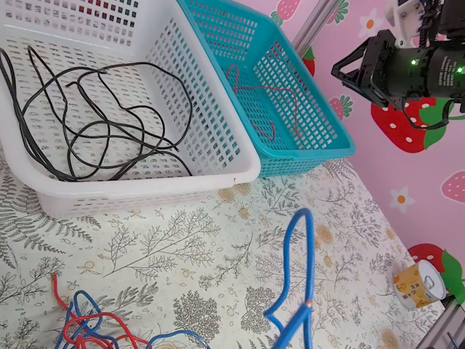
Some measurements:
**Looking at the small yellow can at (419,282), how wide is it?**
about 9.0 centimeters

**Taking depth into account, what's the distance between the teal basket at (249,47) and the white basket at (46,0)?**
about 38.5 centimeters

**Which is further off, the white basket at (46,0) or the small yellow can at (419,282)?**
the small yellow can

